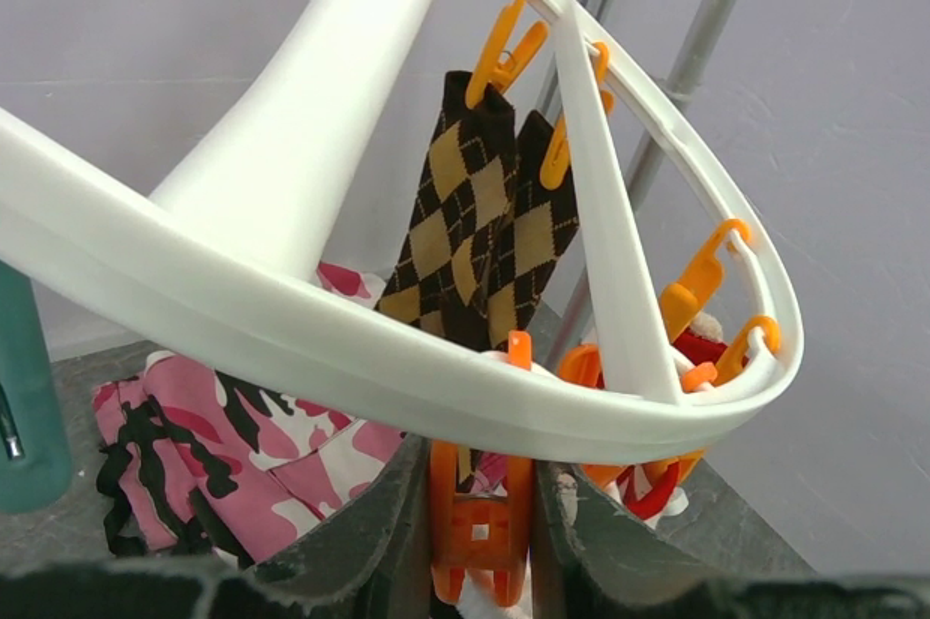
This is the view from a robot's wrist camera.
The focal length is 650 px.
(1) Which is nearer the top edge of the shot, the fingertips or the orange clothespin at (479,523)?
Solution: The fingertips are closer to the top edge than the orange clothespin at (479,523).
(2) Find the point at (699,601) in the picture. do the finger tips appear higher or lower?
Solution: In the picture, the finger tips appear higher than the point at (699,601).
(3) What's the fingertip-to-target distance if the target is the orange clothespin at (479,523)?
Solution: About 1.2 inches from the orange clothespin at (479,523).
